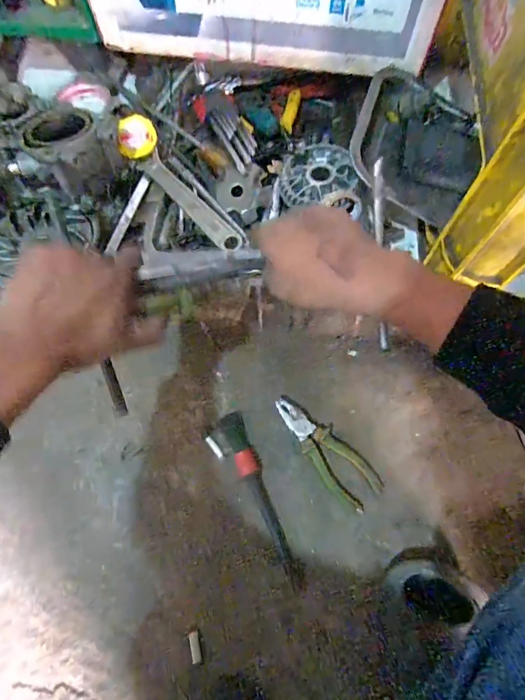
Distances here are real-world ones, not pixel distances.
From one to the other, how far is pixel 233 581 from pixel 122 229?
0.440 meters

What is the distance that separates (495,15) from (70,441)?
646mm

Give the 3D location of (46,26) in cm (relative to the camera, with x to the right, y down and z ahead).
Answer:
(-28.2, -42.4, 52.8)

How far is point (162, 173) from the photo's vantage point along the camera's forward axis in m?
0.487

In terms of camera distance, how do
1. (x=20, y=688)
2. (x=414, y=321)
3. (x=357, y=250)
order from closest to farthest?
(x=357, y=250) < (x=414, y=321) < (x=20, y=688)

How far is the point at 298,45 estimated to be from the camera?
475 mm

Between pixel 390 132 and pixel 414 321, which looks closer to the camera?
pixel 414 321

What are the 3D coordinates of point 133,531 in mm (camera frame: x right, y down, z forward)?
(-161, 226, 504)

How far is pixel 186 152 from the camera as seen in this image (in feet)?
1.694

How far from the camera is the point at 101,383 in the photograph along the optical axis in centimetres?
55.4

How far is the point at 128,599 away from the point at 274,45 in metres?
0.677

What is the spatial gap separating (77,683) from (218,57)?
74.8 cm

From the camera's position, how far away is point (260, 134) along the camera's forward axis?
527 millimetres

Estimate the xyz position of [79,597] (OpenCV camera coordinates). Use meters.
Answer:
(-0.214, 0.290, 0.472)

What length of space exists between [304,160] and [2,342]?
0.399 m

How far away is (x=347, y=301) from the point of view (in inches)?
11.06

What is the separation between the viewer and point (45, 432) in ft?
1.737

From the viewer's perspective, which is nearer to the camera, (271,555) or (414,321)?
(414,321)

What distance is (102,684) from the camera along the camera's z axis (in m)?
0.443

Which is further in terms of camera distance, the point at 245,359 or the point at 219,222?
the point at 245,359

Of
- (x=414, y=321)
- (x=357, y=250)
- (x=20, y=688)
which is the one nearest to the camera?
(x=357, y=250)

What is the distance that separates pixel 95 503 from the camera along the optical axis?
51.0 cm
